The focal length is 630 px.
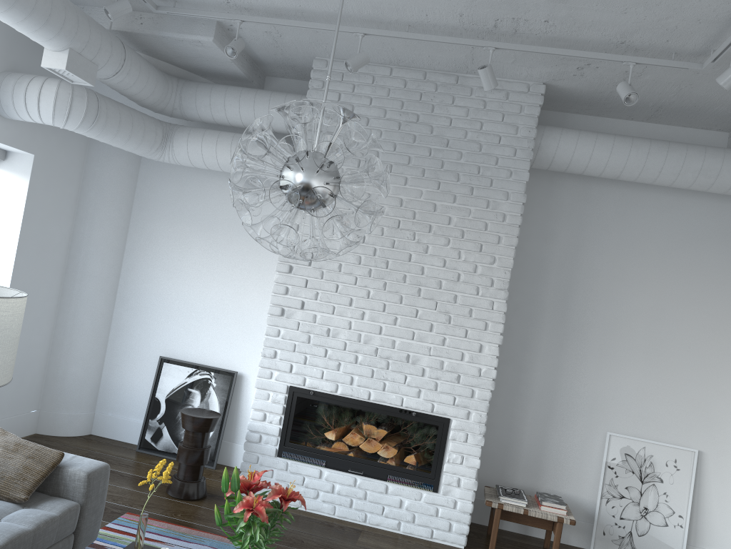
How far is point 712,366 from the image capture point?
464 centimetres

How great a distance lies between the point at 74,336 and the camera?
17.0ft

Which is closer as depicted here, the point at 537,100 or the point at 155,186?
the point at 537,100

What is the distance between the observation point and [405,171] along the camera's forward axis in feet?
14.7

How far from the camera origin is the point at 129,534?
142 inches

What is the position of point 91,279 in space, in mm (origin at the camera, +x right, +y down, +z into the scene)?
(-2263, 44, 5218)

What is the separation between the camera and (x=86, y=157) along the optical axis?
519cm

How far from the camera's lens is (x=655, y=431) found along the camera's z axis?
4.68 meters

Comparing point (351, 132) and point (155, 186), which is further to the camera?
point (155, 186)

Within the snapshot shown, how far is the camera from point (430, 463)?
4355mm

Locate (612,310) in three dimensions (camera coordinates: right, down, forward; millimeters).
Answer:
(1863, 271, 4767)

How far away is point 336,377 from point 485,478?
1456 millimetres

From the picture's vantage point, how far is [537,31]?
11.8ft

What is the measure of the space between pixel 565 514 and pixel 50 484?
10.5 ft

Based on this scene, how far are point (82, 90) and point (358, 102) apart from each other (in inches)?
73.4

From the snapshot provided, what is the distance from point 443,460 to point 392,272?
52.6 inches

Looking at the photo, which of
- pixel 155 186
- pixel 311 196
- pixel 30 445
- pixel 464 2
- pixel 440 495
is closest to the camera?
pixel 311 196

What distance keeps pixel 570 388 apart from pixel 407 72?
2.63 m

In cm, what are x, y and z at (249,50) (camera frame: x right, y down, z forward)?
(-87, -168, 474)

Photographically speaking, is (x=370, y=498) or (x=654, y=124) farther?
(x=654, y=124)

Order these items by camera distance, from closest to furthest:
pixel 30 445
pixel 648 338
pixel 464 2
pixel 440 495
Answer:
1. pixel 30 445
2. pixel 464 2
3. pixel 440 495
4. pixel 648 338

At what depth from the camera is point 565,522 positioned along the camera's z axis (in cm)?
422

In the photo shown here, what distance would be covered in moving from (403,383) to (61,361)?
9.37 feet
